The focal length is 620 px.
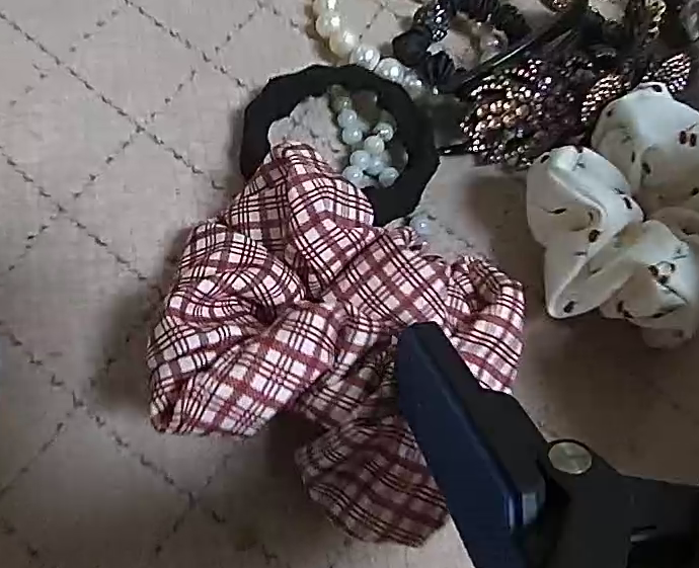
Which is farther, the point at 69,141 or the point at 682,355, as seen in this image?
the point at 682,355

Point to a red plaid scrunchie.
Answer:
[325,309]

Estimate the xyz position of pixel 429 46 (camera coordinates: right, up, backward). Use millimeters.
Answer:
(29, 78, -199)

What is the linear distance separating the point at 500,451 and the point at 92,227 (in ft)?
0.369

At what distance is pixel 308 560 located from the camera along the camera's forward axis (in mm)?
133

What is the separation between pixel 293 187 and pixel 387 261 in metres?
0.025

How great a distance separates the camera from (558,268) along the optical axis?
0.163 metres

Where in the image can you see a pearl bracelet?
(356, 15)

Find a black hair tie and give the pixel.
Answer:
(333, 136)

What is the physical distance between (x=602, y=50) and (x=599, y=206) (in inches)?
2.31

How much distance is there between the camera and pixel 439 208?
0.182 metres

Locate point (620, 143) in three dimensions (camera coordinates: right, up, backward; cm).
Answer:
(8.0, 3.6, -16.5)

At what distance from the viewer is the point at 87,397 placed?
5.18 inches

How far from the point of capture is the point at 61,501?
121 mm

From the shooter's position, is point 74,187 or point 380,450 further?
point 74,187

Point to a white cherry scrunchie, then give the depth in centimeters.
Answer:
(622,218), 15.3 centimeters

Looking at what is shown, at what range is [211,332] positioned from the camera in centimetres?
11.7

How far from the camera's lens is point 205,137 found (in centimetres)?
16.6

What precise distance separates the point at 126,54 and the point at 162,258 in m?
0.068

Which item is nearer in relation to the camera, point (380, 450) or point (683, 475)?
point (380, 450)

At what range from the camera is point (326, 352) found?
0.387 feet
